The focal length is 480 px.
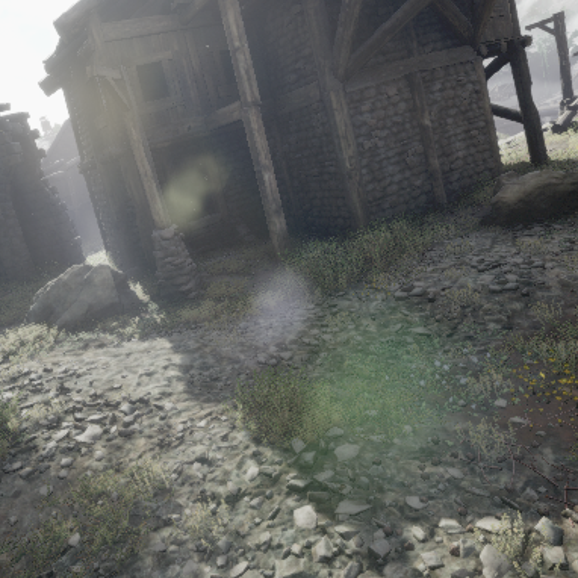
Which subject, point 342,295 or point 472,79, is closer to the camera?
point 342,295

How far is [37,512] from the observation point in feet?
14.8

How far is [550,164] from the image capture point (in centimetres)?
1571

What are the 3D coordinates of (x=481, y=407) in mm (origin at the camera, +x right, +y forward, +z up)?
(1863, 5246, -1145)

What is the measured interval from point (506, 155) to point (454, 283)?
39.7ft

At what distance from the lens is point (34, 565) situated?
397cm

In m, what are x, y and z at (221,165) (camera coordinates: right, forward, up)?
(-2.26, 15.45, 4.08)

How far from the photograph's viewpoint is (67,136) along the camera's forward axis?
115 feet

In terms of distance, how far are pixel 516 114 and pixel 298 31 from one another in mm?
8154

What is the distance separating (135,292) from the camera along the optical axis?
34.7 feet

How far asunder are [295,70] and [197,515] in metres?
11.3

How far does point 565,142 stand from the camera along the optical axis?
19.0 meters

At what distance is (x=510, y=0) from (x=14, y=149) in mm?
16833

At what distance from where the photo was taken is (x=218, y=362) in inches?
280

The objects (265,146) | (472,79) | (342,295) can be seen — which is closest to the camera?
(342,295)

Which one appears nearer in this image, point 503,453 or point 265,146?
point 503,453

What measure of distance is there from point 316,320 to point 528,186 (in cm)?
544

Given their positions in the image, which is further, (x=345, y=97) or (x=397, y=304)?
(x=345, y=97)

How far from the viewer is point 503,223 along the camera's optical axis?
10750mm

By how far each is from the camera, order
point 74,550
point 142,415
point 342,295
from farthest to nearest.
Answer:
point 342,295 → point 142,415 → point 74,550

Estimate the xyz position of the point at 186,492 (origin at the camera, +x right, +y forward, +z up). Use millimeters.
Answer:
(-1004, 4716, -1921)

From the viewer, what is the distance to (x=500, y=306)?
7673 millimetres

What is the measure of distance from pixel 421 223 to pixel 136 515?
394 inches
